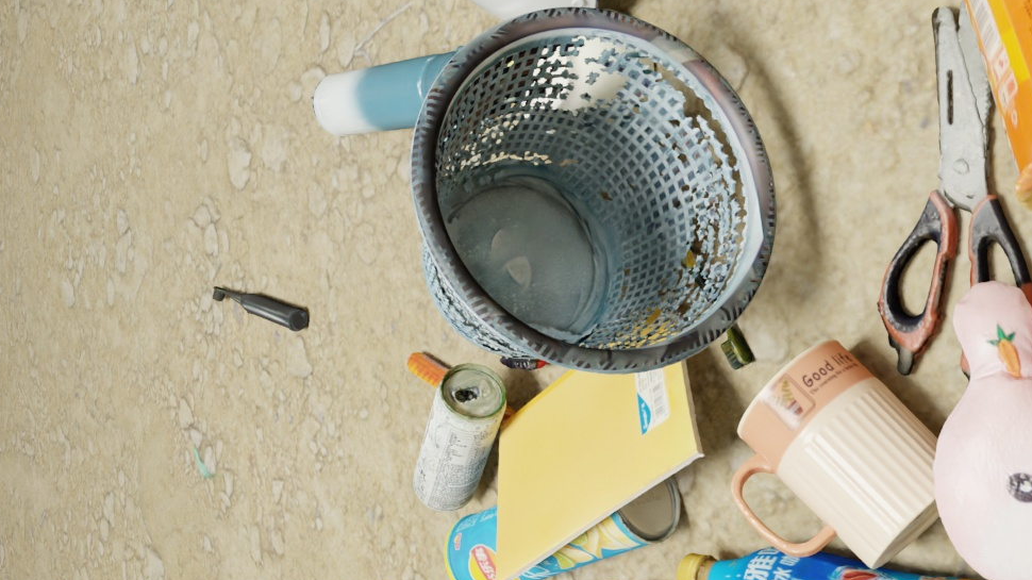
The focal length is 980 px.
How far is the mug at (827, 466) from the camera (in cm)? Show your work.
Opposite edges: (759, 391), (911, 543)
True size across the view ≈ 12.5 cm
Size in the image = √((911 - 759)² + (543 - 391)²) = 215 px
Depth = focal length × true size / size in the image = 980 × 12.5 / 215 = 57.0 cm
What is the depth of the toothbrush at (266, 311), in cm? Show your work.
Opposite edges: (212, 290), (309, 323)
True size across the view ≈ 12.1 cm
Size in the image = √((309 - 212)² + (323 - 290)²) = 102 px
Depth = focal length × true size / size in the image = 980 × 12.1 / 102 = 116.3 cm
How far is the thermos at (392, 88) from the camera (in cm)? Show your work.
Opposite edges: (315, 88), (450, 60)
True size across the view ≈ 12.6 cm
Size in the image = √((450 - 315)² + (88 - 60)²) = 138 px
Depth = focal length × true size / size in the image = 980 × 12.6 / 138 = 89.5 cm
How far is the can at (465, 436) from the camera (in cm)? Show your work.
Opposite edges: (480, 364), (440, 510)
True size across the view ≈ 12.8 cm
Size in the image = √((480 - 440)² + (510 - 364)²) = 151 px
Depth = focal length × true size / size in the image = 980 × 12.8 / 151 = 83.1 cm
